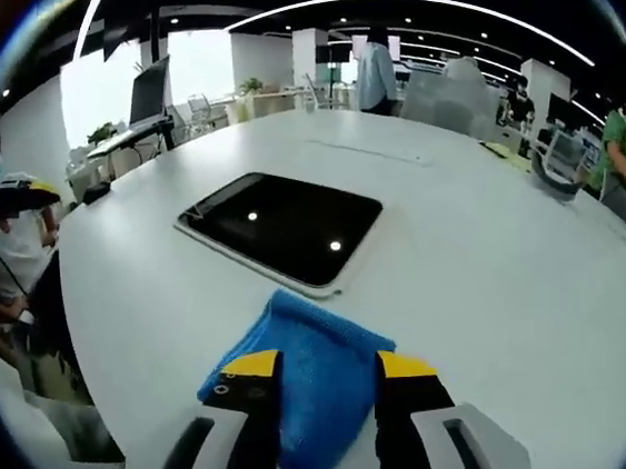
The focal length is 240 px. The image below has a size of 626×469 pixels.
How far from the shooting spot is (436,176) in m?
0.379

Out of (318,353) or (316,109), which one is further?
(316,109)

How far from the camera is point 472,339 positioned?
0.450 ft

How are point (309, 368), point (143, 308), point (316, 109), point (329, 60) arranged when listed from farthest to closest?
point (329, 60) → point (316, 109) → point (143, 308) → point (309, 368)

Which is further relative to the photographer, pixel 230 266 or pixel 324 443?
pixel 230 266

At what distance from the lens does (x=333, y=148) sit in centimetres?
49.6

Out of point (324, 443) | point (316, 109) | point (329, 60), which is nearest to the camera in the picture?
point (324, 443)

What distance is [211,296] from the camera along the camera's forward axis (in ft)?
0.606

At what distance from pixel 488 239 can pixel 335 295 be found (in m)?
0.211

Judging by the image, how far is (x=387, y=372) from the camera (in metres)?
0.080

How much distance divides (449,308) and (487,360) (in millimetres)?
57

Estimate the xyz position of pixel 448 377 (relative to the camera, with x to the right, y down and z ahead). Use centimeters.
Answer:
(9.3, 9.6, 11.8)

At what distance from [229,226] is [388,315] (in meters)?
0.195

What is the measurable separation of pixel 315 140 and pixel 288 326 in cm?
49.3

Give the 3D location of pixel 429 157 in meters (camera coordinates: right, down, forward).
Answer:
(0.262, -0.178, 0.463)

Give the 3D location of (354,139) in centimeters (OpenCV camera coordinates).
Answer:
(10.3, -24.3, 55.6)

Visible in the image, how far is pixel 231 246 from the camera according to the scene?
0.231m

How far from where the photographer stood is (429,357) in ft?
0.435

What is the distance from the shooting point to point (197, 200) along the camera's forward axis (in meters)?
0.328

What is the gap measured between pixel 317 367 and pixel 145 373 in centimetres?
13.5

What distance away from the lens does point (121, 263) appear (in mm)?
219

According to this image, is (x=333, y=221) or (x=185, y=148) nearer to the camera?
(x=333, y=221)

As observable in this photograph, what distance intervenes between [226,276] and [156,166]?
0.539 m
